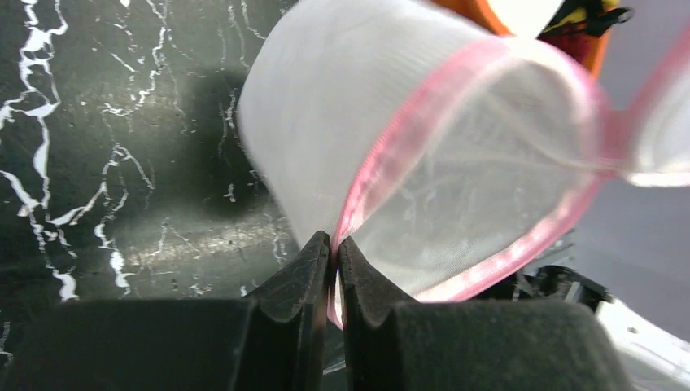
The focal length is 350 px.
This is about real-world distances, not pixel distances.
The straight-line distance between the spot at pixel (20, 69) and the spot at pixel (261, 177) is 18.1 cm.
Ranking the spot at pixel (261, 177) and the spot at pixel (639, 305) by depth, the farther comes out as the spot at pixel (639, 305).
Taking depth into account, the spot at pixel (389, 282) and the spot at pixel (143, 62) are 26.8 cm apart.
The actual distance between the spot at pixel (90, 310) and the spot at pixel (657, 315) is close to 83.7 cm.
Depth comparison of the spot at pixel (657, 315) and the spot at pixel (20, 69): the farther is the spot at pixel (657, 315).
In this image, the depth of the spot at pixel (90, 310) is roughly 3.3 cm.
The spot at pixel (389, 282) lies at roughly 9.2 cm from the camera.
